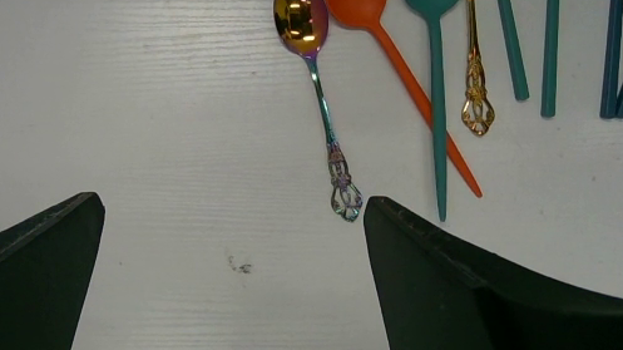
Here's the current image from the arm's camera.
Based on the image, should the gripper go left or right to retreat from the iridescent spoon near (298, 9)? Return JSON.

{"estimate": "left"}

Does a forward move of 8 centimeters leave the gripper's fingertips short of the iridescent spoon near (298, 9)? Return JSON.

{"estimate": true}

